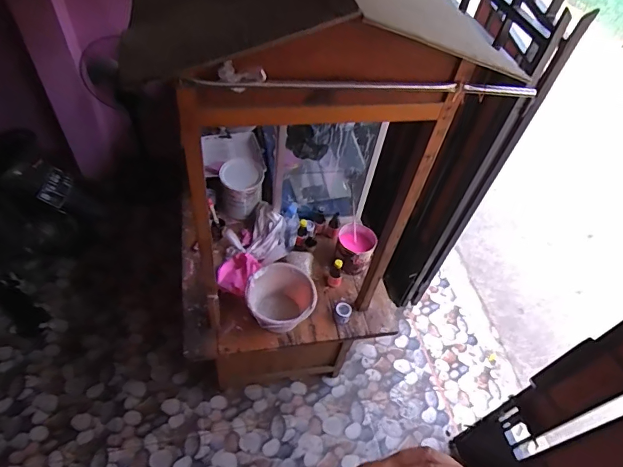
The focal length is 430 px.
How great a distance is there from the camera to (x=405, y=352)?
7.791 ft

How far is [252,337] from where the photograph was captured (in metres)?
1.551

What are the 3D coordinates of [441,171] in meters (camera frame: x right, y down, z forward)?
(0.586, -0.281, 1.943)

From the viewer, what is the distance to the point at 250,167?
1899mm

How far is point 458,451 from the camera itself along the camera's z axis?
6.561 feet

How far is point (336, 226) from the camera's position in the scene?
6.041 ft

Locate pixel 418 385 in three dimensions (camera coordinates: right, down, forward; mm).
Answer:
(563, 802, 2263)

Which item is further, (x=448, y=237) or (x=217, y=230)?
(x=448, y=237)

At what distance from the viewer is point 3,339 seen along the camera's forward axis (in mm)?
2351

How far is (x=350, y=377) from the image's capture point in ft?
7.476

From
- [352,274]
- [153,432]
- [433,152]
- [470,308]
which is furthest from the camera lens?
[470,308]

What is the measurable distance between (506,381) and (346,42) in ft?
7.564

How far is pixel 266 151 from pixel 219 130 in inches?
12.68

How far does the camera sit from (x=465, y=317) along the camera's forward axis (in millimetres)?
2688

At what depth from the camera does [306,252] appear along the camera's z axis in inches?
67.46

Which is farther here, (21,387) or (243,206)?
(21,387)

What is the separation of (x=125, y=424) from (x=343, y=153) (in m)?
1.642

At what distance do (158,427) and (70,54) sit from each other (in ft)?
6.415

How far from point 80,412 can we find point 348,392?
130.6 cm

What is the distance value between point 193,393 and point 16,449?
0.796 metres

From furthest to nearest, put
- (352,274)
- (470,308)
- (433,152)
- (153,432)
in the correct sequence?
(470,308) > (153,432) > (352,274) > (433,152)

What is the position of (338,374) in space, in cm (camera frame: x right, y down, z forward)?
(14.0, 73.3, 222.2)

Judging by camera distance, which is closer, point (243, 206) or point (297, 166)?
point (243, 206)
